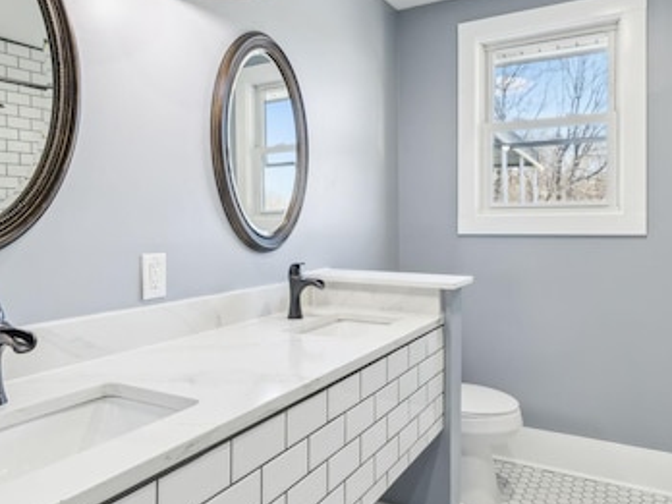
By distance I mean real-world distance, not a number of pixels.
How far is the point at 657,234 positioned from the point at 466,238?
2.97 ft

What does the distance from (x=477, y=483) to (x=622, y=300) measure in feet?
3.60

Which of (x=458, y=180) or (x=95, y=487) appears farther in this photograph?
(x=458, y=180)

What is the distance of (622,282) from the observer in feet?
8.27

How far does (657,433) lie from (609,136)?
142 cm

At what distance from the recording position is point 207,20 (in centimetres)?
172

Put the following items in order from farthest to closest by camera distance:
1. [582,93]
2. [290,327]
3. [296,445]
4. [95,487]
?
[582,93] → [290,327] → [296,445] → [95,487]

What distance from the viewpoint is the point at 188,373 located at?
1.21 metres

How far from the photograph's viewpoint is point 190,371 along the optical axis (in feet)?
4.03

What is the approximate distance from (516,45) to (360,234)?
132cm

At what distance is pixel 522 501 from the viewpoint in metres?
2.39

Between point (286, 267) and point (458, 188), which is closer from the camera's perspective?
point (286, 267)

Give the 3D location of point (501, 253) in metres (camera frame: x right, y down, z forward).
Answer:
(0.87, 0.01, 2.80)

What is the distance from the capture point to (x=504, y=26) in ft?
8.94

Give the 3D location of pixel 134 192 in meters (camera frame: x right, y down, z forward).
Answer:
(-0.56, -0.17, 1.50)

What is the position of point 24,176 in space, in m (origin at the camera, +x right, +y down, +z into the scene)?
(-0.71, -0.17, 1.24)

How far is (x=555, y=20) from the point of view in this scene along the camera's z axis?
8.50 ft

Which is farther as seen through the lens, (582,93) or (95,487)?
(582,93)

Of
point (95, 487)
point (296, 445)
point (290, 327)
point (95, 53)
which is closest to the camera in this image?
point (95, 487)

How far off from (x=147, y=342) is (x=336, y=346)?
0.52m

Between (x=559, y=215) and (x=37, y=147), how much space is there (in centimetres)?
228

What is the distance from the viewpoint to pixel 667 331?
2.44 m

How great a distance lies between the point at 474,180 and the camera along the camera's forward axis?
2854mm
